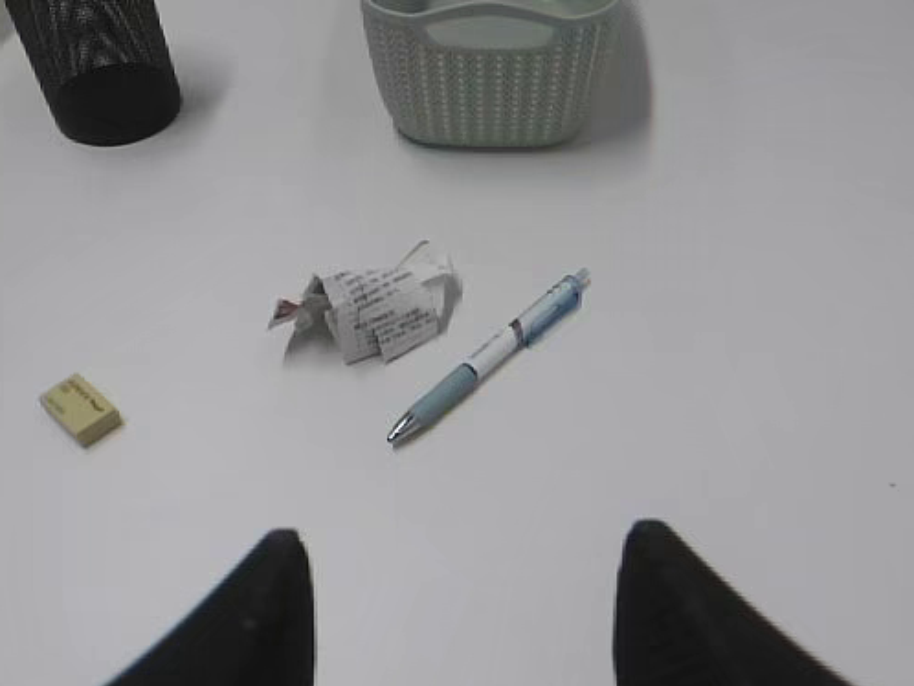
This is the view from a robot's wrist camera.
<question>The eraser at (72, 402): how wide?</question>
<answer>2.0 centimeters</answer>
<question>How far apart are the pen holder at (100, 59) and the eraser at (72, 402) in real space, point to point?</question>
<answer>21.7 centimeters</answer>
<question>Which is further into the scene, the eraser at (72, 402) or the pen holder at (100, 59)?</question>
<answer>the pen holder</answer>
